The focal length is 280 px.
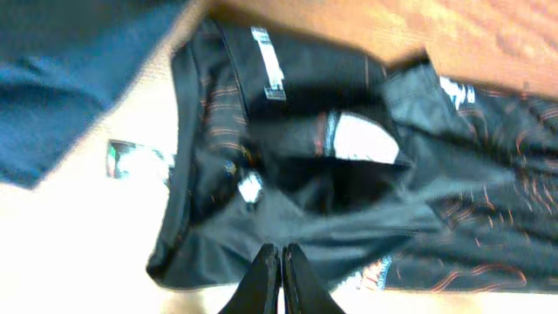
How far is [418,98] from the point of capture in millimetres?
212

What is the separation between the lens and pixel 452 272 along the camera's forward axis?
0.317m

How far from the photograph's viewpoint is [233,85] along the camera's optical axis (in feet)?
0.627

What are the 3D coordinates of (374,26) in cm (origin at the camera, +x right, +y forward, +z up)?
(6.6, 19.9, 9.2)

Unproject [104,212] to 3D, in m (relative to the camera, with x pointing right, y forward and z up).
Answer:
(-0.137, 0.217, -0.042)

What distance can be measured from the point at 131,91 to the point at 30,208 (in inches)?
4.70

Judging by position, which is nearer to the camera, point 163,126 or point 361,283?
point 163,126

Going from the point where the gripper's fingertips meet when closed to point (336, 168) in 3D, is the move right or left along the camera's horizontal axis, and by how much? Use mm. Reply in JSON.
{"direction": "right", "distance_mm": 39}

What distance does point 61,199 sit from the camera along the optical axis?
0.680 feet

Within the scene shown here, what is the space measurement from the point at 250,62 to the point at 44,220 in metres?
0.195

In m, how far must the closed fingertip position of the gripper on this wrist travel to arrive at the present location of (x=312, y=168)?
0.106

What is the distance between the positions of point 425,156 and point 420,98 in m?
0.047

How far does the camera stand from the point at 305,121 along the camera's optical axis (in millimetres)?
187

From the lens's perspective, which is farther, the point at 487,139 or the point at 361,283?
the point at 361,283

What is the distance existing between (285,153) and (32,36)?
144mm

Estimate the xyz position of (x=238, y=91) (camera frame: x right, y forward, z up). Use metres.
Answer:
(-0.029, 0.193, 0.045)

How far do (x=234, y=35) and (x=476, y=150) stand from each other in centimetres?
22.1

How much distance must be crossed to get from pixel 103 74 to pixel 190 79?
49mm

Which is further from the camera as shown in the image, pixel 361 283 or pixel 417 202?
pixel 361 283

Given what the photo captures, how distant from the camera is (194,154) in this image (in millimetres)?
208

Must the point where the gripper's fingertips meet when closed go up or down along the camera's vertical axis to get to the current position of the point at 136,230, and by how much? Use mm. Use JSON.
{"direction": "down", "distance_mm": 26}

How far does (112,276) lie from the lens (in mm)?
241

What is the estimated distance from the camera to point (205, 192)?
0.223 metres

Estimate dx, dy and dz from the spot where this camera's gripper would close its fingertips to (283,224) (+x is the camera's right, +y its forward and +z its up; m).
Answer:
(0.003, 0.101, -0.013)

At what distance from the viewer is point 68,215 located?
0.213m

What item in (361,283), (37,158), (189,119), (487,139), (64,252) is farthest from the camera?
(361,283)

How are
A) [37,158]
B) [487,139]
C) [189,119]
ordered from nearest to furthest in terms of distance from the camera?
[37,158] < [189,119] < [487,139]
